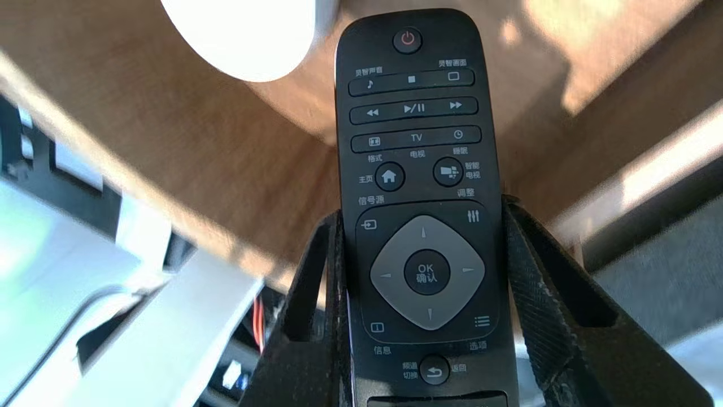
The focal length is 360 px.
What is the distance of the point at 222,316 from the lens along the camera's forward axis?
236 millimetres

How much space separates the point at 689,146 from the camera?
0.376ft
